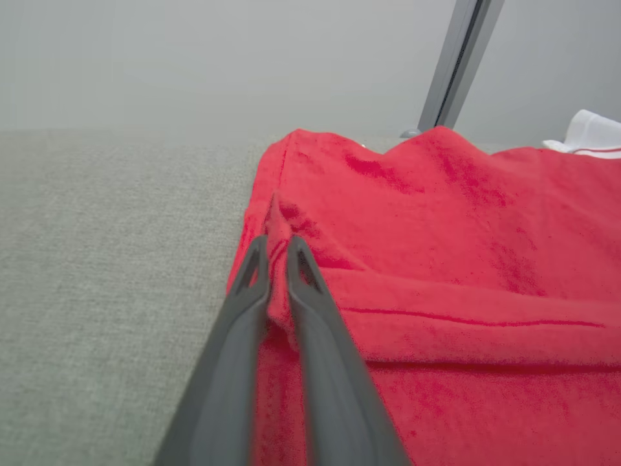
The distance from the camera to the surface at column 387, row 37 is 0.474 m.
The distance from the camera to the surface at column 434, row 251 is 0.165 m.
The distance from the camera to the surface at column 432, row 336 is 0.115 m.
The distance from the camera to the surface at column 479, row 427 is 0.105 m.
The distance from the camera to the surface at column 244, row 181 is 0.213 m.
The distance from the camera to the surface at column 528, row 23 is 0.461 m.
